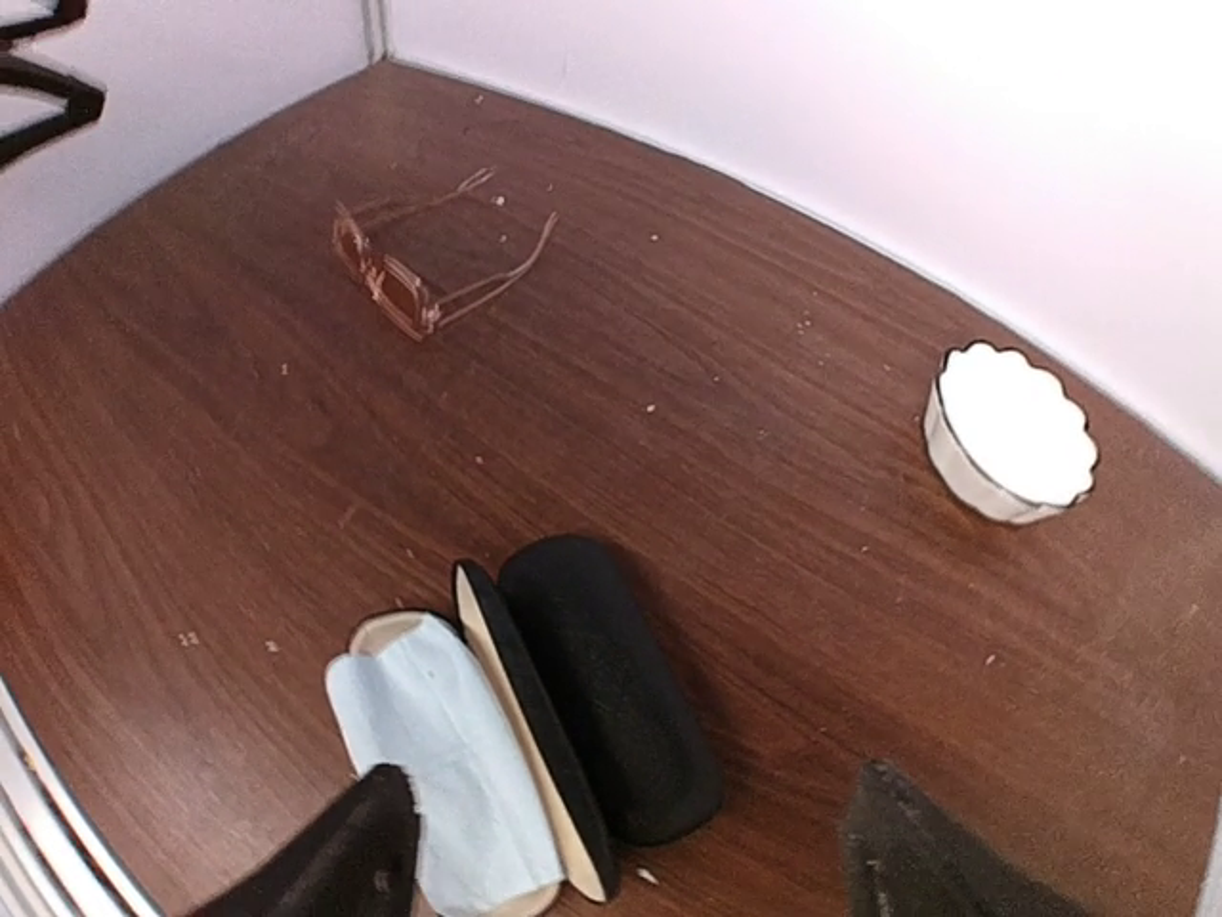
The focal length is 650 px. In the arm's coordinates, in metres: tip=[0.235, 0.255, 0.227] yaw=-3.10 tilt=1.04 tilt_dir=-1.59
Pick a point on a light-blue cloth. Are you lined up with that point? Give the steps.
Light-blue cloth: pixel (413, 705)
Where the gripper would land, going straight down: (595, 836)
Gap right in the image: about -0.085 m
Gap up in the image: about 0.060 m
Image right, in the arm's axes = (cos(yaw), sin(yaw)) = (cos(-3.10), sin(-3.10)) = (-0.999, -0.042)
Image up, in the arm's axes = (-sin(yaw), cos(yaw)) = (0.042, -0.999)
Move = gap right * image right + gap up * image up = -0.085 * (-0.999, -0.042) + 0.060 * (0.042, -0.999) = (0.087, -0.056) m
Goal = tip + move = (0.235, 0.255) + (0.087, -0.056) = (0.322, 0.199) m
Length of the move = sqrt(0.087^2 + (-0.056)^2) = 0.103 m
Lined up (within 0.02 m)? 0.103 >= 0.02, so no
